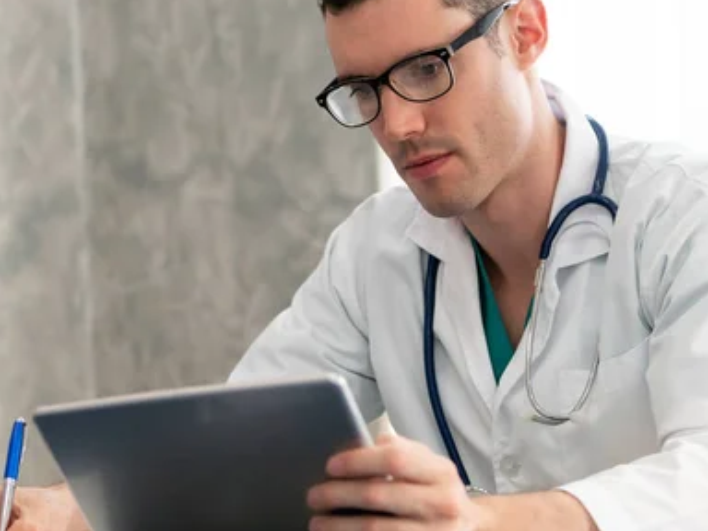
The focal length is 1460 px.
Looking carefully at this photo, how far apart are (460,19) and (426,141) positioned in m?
0.14

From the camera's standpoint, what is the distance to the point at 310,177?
10.0ft

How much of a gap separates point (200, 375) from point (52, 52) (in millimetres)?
872

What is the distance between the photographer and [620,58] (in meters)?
2.63

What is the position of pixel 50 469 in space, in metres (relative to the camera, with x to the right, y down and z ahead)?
(-0.73, 0.49, 3.46)

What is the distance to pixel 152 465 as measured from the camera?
1095 mm

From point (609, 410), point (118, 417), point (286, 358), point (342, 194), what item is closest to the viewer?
point (118, 417)

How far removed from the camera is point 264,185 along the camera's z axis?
124 inches

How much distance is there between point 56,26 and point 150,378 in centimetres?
88

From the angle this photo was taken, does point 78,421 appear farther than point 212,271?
No

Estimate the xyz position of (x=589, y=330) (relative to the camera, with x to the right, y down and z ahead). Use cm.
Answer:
(25, 7, 160)

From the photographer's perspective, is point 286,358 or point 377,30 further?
point 286,358

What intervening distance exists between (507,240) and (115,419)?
2.54 feet

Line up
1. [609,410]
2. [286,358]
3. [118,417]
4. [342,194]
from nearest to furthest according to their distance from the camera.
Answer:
1. [118,417]
2. [609,410]
3. [286,358]
4. [342,194]

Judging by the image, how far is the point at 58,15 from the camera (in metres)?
3.49

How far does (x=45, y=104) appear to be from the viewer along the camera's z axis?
3.47m

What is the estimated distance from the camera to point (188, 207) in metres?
3.31

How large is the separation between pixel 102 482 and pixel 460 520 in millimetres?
278

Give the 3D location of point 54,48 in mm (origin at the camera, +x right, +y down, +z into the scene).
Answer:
(-723, -524, 3491)

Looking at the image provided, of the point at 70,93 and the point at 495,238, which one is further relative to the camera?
the point at 70,93

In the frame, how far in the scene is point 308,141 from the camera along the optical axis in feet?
10.0

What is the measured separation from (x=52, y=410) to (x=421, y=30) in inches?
26.7

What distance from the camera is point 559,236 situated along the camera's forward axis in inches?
64.8
